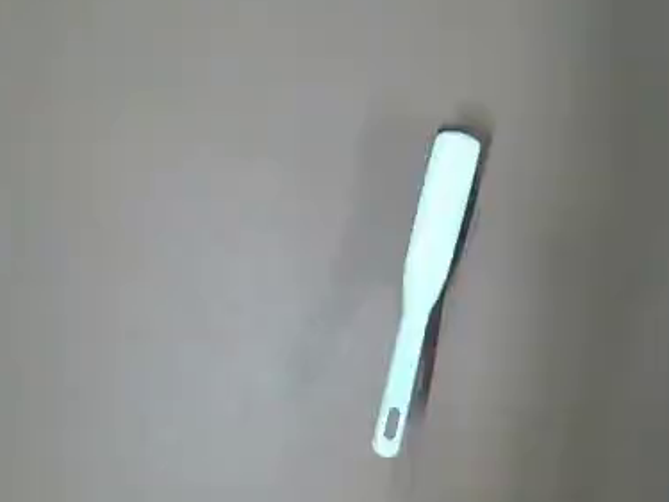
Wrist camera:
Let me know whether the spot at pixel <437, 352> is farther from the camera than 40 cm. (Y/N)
Y

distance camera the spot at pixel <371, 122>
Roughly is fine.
It's about 63 cm away.

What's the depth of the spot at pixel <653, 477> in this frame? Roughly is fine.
63 cm from the camera.

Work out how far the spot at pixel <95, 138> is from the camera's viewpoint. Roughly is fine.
The depth is 66 cm.

